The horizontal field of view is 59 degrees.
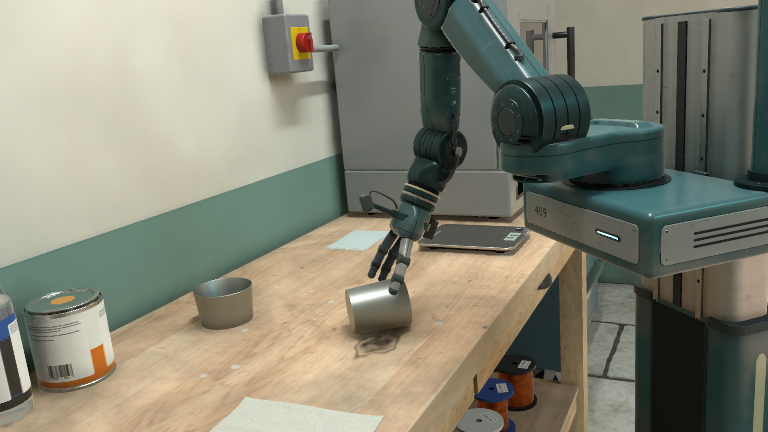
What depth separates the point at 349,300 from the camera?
105.9 centimetres

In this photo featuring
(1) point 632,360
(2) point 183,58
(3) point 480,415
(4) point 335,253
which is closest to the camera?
(2) point 183,58

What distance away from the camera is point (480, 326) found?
1.07 m

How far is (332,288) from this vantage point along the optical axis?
1300 mm

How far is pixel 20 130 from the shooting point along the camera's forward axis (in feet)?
3.33

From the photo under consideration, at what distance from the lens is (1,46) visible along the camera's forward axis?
0.98m

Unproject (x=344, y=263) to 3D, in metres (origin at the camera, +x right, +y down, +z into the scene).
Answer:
(-0.084, 0.101, 1.450)

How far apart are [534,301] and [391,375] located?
2.333 feet

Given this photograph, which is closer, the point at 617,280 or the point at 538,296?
the point at 538,296

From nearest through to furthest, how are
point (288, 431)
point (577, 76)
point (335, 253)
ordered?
point (288, 431) < point (335, 253) < point (577, 76)

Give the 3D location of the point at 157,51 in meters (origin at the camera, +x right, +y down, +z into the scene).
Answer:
(-0.419, -0.304, 1.256)

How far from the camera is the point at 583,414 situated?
2144mm

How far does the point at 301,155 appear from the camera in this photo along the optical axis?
1.70 metres

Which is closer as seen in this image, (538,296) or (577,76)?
(538,296)

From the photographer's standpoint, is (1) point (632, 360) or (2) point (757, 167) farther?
(1) point (632, 360)

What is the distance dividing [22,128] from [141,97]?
0.25 metres

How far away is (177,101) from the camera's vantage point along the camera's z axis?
1306 millimetres

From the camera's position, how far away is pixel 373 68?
1.71 metres

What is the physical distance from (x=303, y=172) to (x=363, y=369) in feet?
2.73

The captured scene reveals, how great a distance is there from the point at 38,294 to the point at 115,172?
244 mm

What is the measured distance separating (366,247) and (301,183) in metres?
0.27

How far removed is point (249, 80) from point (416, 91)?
415 mm

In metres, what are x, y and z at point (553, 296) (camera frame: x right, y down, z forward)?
(0.604, 0.287, 2.424)
